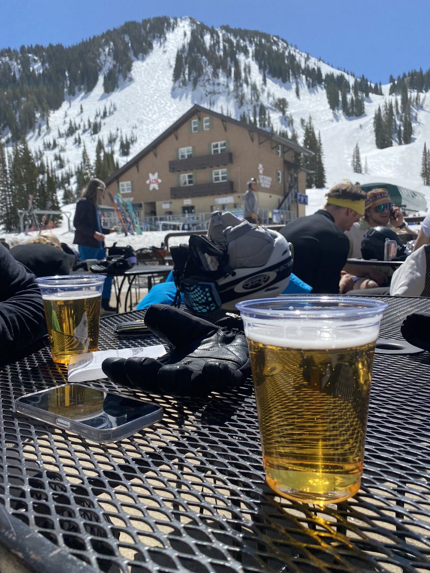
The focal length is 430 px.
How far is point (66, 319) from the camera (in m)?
1.14
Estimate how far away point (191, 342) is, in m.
0.92
